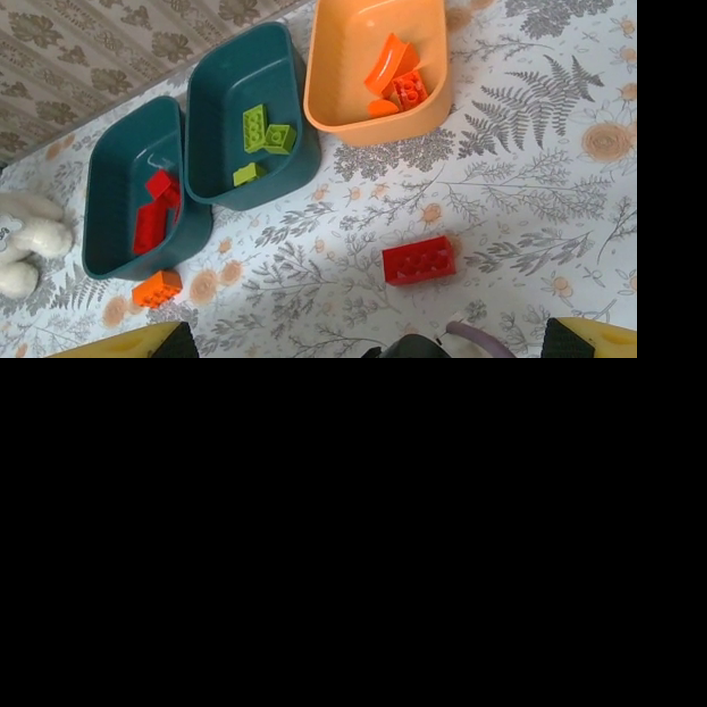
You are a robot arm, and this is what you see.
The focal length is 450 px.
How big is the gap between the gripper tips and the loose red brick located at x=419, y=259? Looks like 32.8cm.
